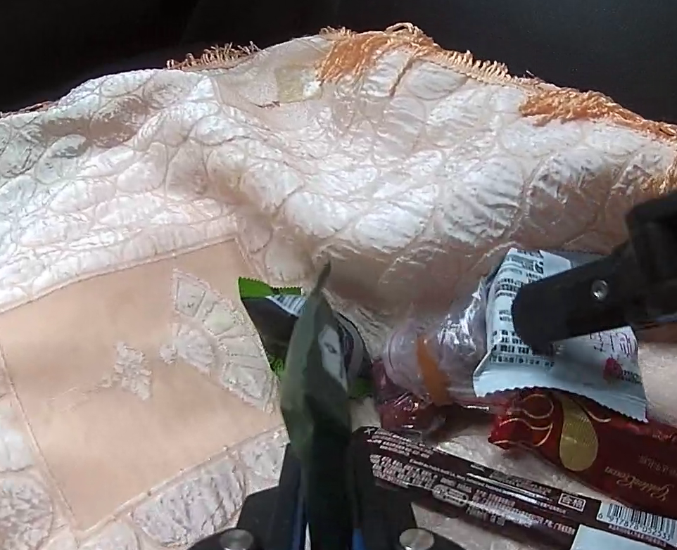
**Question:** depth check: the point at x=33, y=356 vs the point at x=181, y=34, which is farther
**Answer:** The point at x=181, y=34

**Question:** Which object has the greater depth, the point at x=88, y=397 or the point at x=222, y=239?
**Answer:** The point at x=222, y=239

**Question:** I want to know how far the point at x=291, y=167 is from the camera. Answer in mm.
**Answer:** Roughly 214 millimetres

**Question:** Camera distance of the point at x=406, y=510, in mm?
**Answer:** Roughly 84 millimetres

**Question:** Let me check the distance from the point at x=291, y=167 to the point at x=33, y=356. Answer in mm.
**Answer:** Roughly 148 millimetres

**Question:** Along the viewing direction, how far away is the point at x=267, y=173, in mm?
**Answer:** Roughly 206 millimetres

